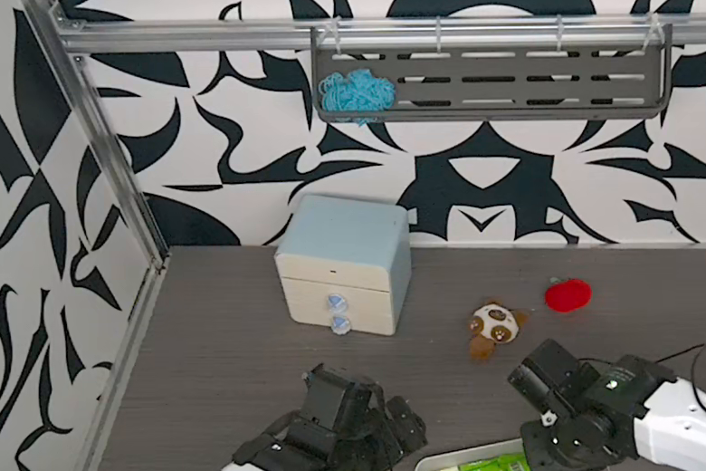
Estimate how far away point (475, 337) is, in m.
1.09
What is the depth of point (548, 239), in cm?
125.2
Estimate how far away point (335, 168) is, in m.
1.14
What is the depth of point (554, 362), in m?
0.67
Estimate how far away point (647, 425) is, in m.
0.57
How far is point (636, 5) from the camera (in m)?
0.94
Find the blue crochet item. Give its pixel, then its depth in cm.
(364, 96), 92.0 cm
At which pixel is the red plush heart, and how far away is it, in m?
(566, 296), 1.141 m
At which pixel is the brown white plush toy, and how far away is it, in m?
(492, 322), 1.081 m
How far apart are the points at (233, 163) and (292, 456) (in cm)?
65.7
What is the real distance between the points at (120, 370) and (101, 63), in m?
0.47
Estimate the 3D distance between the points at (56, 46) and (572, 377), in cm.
82.9
